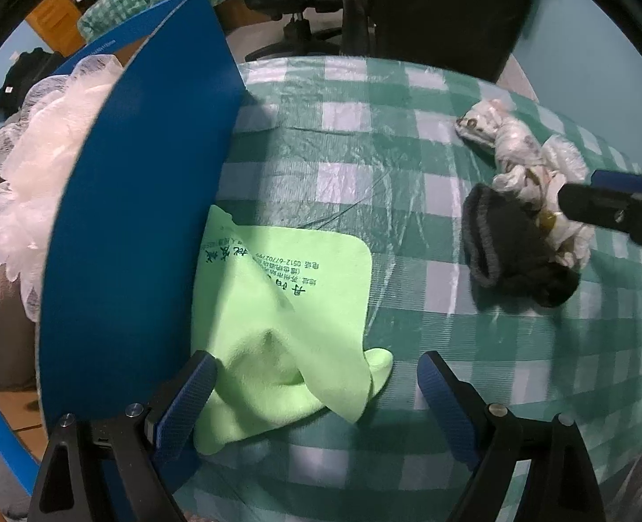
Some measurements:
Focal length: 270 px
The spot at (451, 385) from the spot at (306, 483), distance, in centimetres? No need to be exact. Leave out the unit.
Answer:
12
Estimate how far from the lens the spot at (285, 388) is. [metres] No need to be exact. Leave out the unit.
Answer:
0.13
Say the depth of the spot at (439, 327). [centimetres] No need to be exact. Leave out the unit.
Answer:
14
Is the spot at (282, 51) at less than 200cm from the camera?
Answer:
Yes.
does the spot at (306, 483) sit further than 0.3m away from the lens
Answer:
No.
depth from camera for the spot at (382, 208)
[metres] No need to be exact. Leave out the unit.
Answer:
0.16
